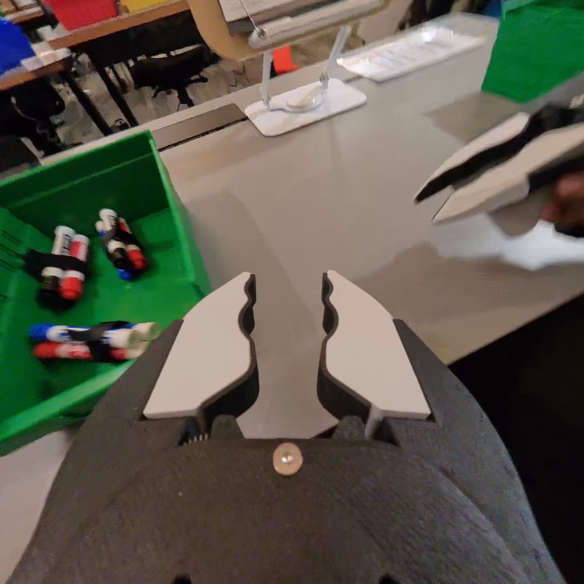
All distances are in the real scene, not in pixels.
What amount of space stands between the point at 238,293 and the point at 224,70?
4.029 meters

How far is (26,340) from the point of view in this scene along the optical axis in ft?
0.820

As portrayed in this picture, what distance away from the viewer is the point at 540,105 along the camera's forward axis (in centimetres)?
18.5

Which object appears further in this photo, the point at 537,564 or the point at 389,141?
the point at 389,141

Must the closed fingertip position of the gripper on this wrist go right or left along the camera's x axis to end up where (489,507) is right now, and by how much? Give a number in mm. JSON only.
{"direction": "right", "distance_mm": 39}

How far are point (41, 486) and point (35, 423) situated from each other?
2.80 inches

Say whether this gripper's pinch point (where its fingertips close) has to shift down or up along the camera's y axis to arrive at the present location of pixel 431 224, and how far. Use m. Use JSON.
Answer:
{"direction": "up", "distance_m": 0.071}

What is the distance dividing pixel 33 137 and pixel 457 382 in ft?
7.874

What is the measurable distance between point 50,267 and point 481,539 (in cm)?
41.4

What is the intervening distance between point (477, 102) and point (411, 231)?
337mm

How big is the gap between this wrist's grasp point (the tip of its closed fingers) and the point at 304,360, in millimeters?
113

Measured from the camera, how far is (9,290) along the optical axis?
26.3 cm

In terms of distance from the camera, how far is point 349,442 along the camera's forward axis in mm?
53

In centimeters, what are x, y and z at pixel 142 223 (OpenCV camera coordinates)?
(-23.0, -10.6, 37.7)

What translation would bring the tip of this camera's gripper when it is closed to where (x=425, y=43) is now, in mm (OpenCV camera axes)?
(330, -604, 460)

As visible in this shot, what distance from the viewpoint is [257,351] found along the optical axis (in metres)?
0.241

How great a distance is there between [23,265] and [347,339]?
392 mm

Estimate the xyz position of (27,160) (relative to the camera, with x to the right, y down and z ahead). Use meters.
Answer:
(-0.472, -0.234, 0.437)

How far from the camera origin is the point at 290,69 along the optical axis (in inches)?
98.02

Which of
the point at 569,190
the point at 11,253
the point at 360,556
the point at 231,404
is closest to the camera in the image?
the point at 360,556

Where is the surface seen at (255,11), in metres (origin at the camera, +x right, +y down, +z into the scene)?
(-0.050, -0.380, 0.331)

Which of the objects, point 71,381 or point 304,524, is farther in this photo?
point 71,381

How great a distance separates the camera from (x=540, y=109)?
0.600ft

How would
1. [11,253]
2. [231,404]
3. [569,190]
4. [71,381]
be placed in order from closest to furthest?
[231,404], [569,190], [71,381], [11,253]

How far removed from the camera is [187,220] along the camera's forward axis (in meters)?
0.347

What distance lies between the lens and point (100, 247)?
0.358m

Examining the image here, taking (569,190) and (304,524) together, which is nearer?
(304,524)
